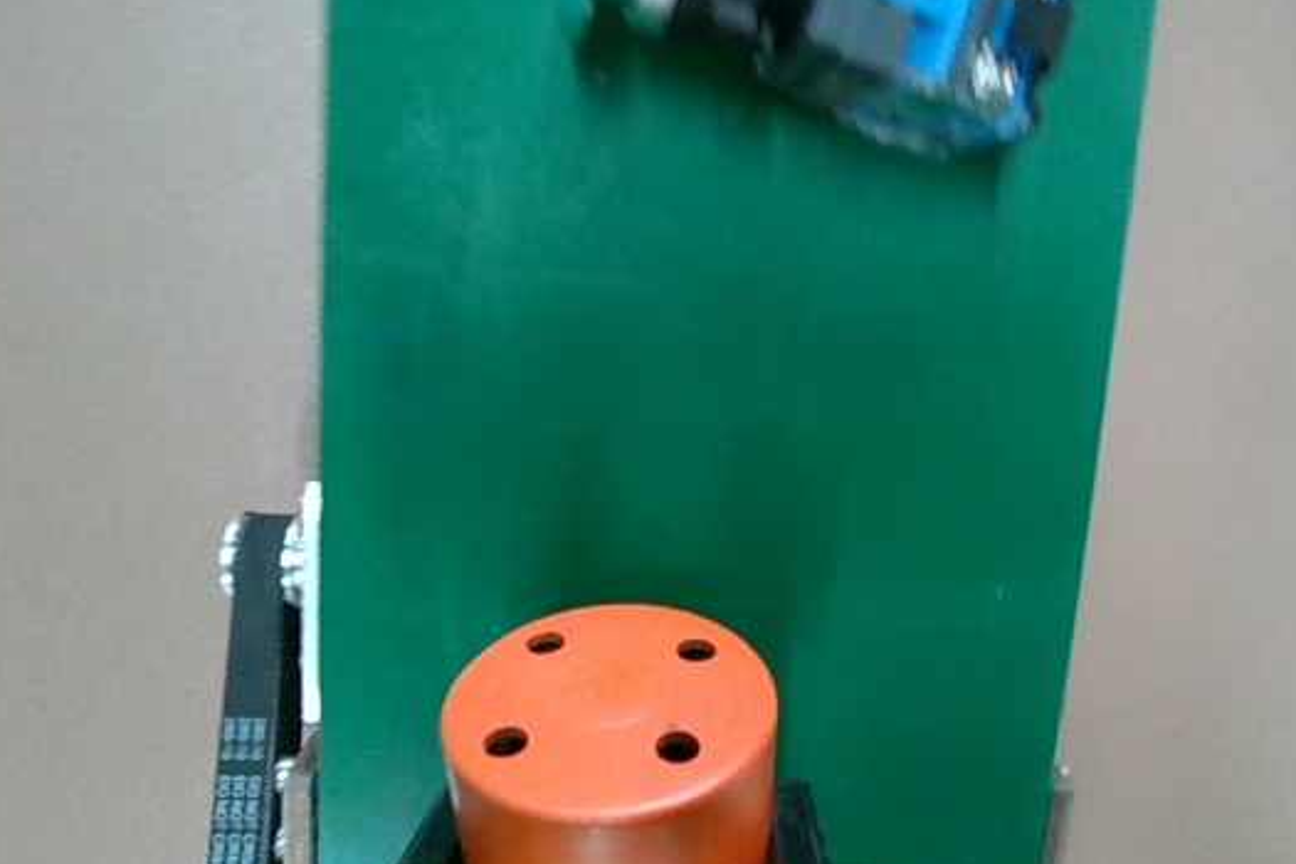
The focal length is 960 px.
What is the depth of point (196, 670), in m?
0.248
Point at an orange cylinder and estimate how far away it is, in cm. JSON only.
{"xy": [610, 731], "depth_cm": 12.3}
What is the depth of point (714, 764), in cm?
11.8
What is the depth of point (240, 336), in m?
0.237
